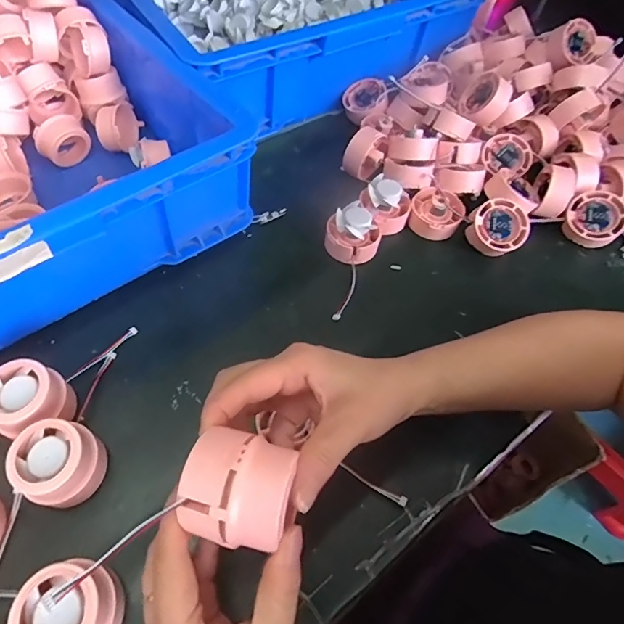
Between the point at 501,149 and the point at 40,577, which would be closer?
the point at 40,577

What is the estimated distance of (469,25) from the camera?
58.6 centimetres

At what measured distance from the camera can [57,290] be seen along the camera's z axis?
377 mm

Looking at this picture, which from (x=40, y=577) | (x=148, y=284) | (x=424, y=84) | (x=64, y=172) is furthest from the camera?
(x=424, y=84)

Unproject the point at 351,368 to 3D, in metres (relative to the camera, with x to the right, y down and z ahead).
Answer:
(0.022, 0.033, 0.276)

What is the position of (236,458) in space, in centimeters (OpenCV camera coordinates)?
(-3.7, 7.2, 22.7)

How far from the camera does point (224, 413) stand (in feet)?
0.833

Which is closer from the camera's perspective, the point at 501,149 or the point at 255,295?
the point at 255,295

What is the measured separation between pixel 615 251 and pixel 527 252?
3.51 inches

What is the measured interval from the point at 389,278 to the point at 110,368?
0.890 feet

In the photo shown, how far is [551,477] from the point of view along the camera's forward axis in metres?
0.978

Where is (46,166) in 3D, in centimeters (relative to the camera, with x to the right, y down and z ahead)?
(-29.8, -16.3, 48.3)

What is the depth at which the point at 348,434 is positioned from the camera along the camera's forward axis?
0.255 m

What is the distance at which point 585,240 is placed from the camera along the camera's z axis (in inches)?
19.01

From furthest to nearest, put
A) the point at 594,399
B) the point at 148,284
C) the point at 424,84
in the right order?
the point at 424,84
the point at 148,284
the point at 594,399

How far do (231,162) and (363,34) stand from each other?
25.3 cm

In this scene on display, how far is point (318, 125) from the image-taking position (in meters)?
0.556

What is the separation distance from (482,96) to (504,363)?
13.76 inches

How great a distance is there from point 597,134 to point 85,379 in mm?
573

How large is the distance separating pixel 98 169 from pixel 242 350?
285 millimetres

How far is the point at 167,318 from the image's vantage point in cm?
41.0

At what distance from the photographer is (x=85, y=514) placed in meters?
0.323
